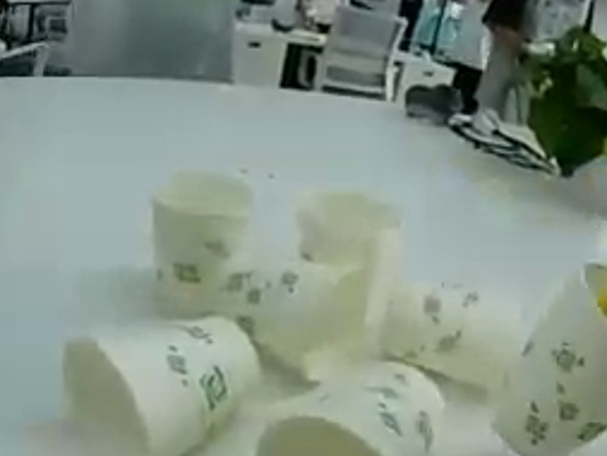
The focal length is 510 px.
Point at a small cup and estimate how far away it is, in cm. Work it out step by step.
Location: (301, 310)
Edge pixels: (291, 262), (291, 368)
Size in pixels = 368 − 262 = 106 px
Actual size ≈ 6.2 cm
Distance from the camera = focal length × actual size / size in pixels = 510 × 6.2 / 106 = 29.8 cm
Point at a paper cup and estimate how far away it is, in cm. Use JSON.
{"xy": [584, 375], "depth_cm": 21.2}
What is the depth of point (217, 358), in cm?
22.8
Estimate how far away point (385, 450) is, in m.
0.190
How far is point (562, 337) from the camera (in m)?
0.222
